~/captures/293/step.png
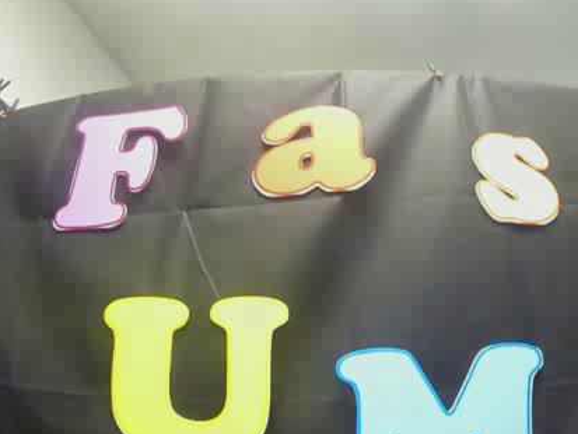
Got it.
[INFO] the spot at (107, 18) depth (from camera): 77.9 inches
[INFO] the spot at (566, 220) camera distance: 29.4 inches
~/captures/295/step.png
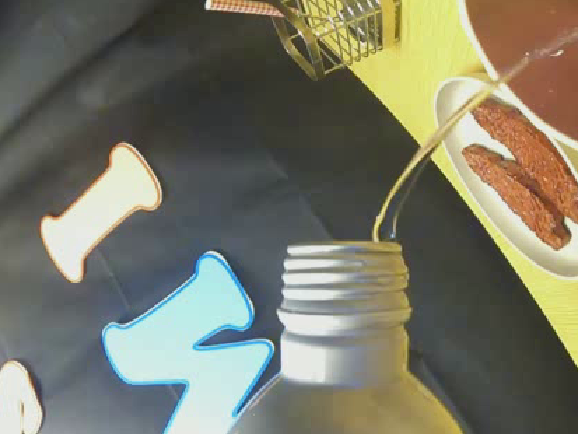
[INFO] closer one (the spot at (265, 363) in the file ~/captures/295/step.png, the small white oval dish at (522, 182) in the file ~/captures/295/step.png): the small white oval dish at (522, 182) in the file ~/captures/295/step.png
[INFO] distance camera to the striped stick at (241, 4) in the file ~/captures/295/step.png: 12.9 inches
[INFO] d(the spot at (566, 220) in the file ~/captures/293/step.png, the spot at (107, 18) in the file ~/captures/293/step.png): 87.4 inches
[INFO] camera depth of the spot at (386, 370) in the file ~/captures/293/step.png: 24.6 inches
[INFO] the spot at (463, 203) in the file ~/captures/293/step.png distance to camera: 30.5 inches
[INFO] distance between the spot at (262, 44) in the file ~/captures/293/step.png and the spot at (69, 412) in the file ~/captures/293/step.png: 77.7 inches
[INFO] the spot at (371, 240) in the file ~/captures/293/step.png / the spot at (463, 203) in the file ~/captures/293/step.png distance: 7.5 inches
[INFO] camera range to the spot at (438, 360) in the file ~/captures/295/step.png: 21.7 inches
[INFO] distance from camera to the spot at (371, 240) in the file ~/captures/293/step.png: 29.3 inches
